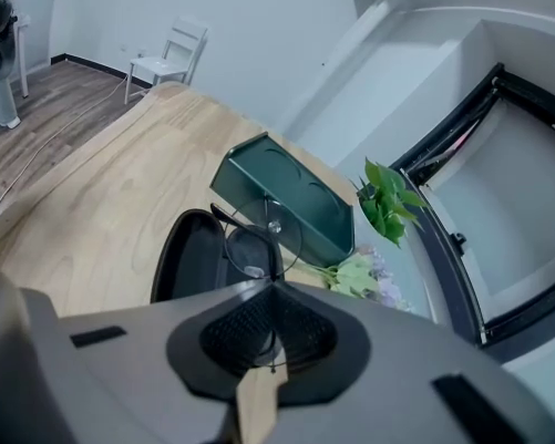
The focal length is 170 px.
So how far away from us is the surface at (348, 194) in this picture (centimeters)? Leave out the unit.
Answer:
59.4
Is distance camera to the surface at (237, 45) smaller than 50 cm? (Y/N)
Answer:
N
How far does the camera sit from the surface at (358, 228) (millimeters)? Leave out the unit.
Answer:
309
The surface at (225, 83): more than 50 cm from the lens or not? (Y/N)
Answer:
Y
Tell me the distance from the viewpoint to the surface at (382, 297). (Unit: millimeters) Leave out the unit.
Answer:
235
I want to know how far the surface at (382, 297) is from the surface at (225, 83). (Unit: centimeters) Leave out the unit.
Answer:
185.9
